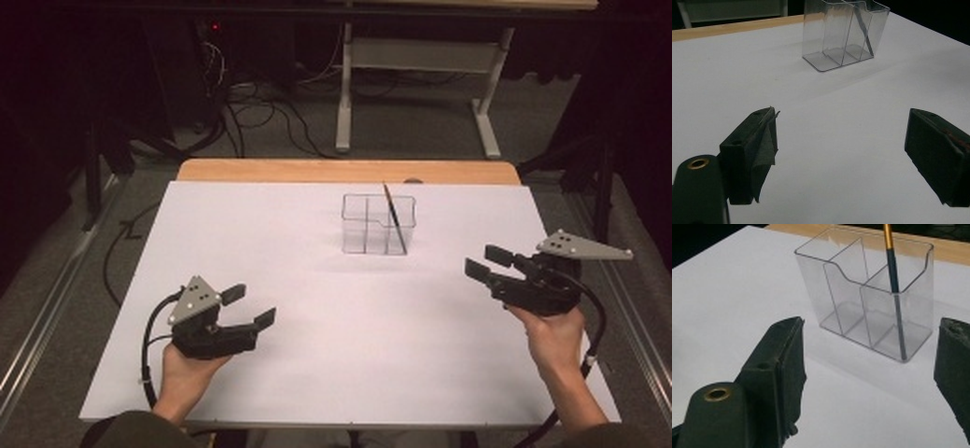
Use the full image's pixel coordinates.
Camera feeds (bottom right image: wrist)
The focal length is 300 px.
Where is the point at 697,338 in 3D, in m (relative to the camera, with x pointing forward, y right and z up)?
(0.421, -0.164, -0.003)

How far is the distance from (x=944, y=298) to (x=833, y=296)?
0.474 ft

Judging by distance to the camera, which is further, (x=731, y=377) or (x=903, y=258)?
(x=731, y=377)

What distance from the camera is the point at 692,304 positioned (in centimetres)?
49.2

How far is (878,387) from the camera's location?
28.8 centimetres

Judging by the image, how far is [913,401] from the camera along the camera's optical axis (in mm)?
267

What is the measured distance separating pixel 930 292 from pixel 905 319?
4.6 centimetres

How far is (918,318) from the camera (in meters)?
0.281

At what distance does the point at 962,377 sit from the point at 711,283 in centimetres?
50.7

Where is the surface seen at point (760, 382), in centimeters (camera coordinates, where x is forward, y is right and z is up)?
(7.6, -1.4, -1.1)

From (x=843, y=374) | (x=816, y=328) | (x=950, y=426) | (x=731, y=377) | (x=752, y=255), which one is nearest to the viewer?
(x=950, y=426)

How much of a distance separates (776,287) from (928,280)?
26.2cm

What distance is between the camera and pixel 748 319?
0.425m

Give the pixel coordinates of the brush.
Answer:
(890, 256)

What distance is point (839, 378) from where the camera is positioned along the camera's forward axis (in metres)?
0.309

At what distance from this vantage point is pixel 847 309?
0.308 metres

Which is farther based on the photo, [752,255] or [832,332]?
[752,255]

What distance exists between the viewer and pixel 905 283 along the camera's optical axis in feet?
1.008
